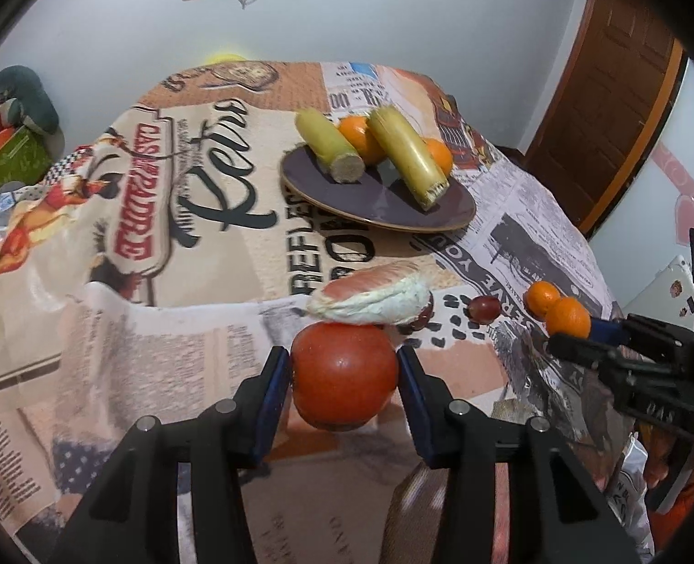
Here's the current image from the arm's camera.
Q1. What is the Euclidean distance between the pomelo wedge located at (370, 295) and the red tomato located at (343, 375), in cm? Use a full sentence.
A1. Taking depth into account, the pomelo wedge located at (370, 295) and the red tomato located at (343, 375) are 3.4 cm apart.

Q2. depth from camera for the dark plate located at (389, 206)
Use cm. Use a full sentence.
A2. The range from the camera to the dark plate located at (389, 206) is 24.4 cm.

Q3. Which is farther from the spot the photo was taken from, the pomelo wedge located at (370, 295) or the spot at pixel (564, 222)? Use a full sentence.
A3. Of the pomelo wedge located at (370, 295) and the spot at pixel (564, 222), the one farther from the camera is the spot at pixel (564, 222).

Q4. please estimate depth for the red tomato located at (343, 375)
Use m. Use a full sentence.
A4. Along the camera's viewing axis, the red tomato located at (343, 375) is 0.096 m out.

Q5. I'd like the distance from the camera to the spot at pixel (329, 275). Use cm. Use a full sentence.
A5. Looking through the camera, the spot at pixel (329, 275) is about 19.3 cm away.

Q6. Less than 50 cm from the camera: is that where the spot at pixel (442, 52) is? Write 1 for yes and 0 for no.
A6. 0

